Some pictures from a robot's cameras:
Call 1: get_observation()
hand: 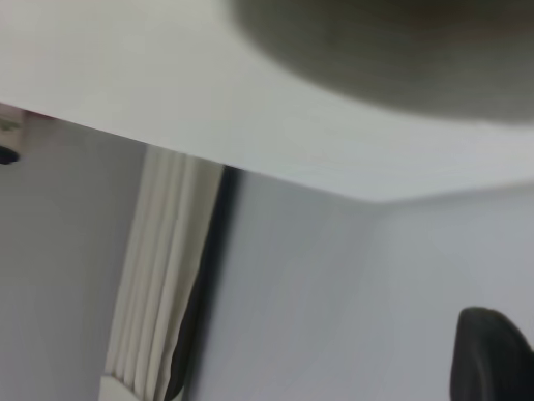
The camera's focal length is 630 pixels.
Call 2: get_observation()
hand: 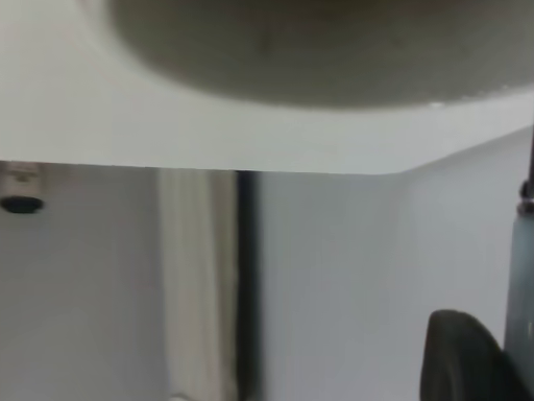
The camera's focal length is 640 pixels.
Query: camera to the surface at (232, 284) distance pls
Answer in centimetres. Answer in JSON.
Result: {"value_cm": 118.5}
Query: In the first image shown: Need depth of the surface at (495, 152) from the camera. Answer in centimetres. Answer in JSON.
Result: {"value_cm": 45.1}
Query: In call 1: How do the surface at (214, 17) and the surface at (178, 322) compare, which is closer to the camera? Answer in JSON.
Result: {"value": "surface at (214, 17)"}
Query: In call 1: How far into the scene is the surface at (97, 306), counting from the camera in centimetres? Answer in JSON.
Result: {"value_cm": 133.8}
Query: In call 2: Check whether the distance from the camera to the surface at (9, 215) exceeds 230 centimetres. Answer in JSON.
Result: {"value": false}
